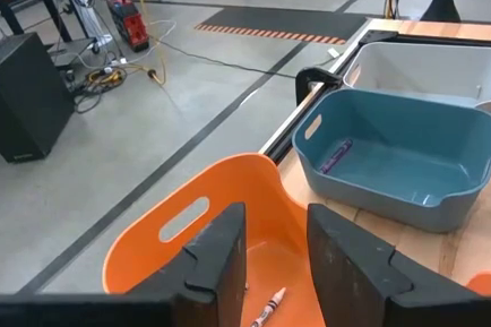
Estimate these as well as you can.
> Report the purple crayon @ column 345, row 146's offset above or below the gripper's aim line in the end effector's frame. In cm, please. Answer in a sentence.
For the arm to point straight at the purple crayon @ column 345, row 146, its up/down shift in the gripper's own frame is 10.8 cm down.
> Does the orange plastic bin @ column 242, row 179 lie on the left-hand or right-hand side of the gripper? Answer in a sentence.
Horizontally, the orange plastic bin @ column 242, row 179 is offset from the gripper to the left.
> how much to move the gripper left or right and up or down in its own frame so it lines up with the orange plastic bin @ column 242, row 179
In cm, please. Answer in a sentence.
The in-plane displacement from the gripper axis to the orange plastic bin @ column 242, row 179 amounts to 1.3 cm to the left and 9.5 cm down.
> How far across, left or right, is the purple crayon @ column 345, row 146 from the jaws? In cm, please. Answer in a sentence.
The lateral shift required before the jaws line up with the purple crayon @ column 345, row 146 is 13.0 cm to the right.
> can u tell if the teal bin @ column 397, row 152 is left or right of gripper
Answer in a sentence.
To grasp the teal bin @ column 397, row 152, the jaws have to slide right.
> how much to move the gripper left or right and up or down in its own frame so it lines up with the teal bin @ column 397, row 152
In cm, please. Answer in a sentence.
The in-plane displacement from the gripper axis to the teal bin @ column 397, row 152 amounts to 19.4 cm to the right and 10.8 cm down.
